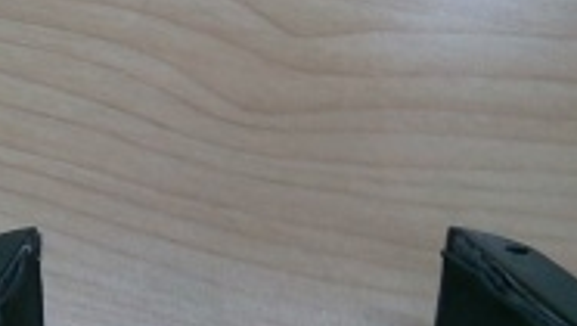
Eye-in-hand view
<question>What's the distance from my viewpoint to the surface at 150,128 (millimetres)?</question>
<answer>141 mm.</answer>
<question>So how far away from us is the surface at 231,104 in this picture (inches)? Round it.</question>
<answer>6 in.</answer>
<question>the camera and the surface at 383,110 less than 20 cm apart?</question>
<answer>Yep.</answer>
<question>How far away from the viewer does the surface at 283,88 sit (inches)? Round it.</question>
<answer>6 in.</answer>
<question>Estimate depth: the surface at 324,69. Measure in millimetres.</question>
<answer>154 mm.</answer>
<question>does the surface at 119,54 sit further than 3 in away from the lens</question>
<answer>Yep.</answer>
